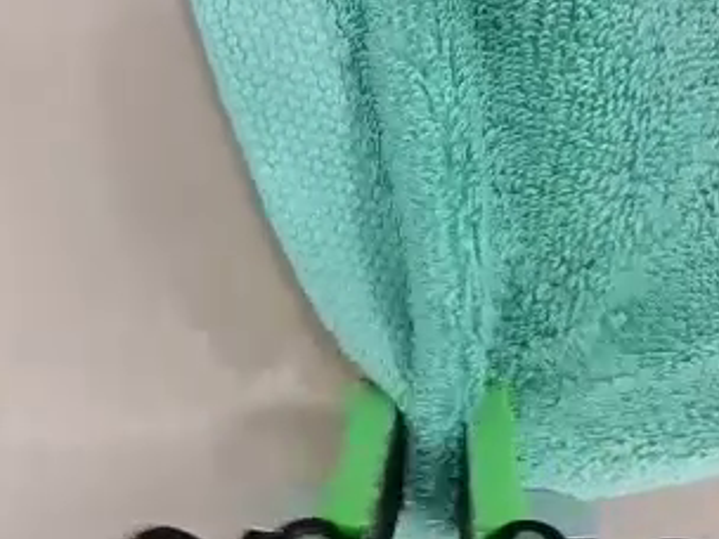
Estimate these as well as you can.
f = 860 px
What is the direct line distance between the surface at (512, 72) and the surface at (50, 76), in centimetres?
approx. 7.1 cm
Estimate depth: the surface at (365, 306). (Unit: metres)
approx. 0.136 m
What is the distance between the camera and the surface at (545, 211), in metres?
approx. 0.131 m
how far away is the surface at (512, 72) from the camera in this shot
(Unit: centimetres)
approx. 12.3 cm
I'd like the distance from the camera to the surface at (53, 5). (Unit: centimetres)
approx. 12.1 cm
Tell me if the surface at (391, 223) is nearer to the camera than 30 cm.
yes
